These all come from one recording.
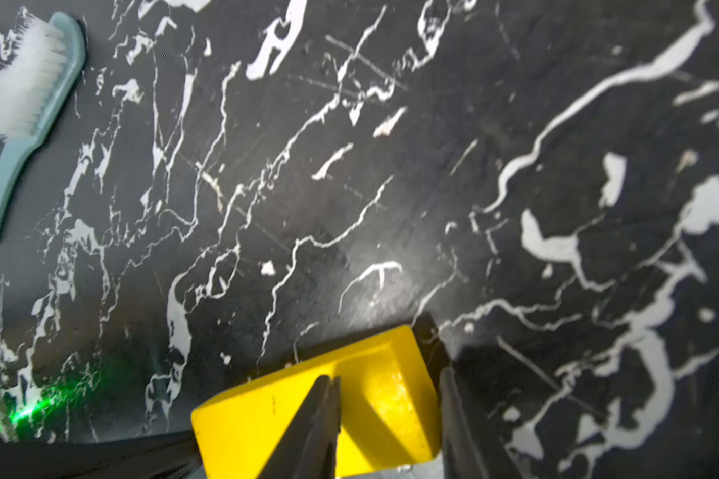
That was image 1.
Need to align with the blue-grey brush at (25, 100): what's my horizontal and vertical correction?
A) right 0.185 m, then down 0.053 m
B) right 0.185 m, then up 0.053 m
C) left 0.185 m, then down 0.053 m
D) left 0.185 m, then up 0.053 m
D)
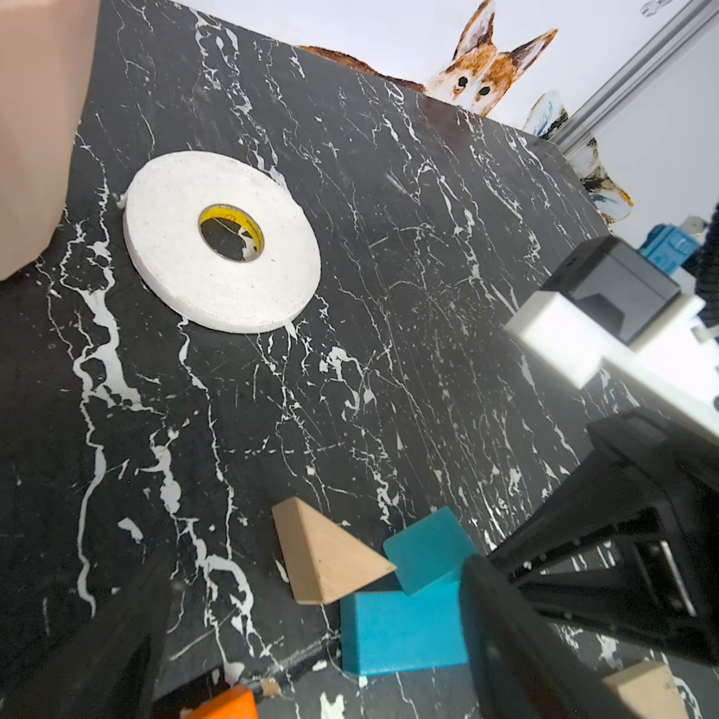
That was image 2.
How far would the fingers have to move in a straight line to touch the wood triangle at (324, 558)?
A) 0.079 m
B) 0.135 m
A)
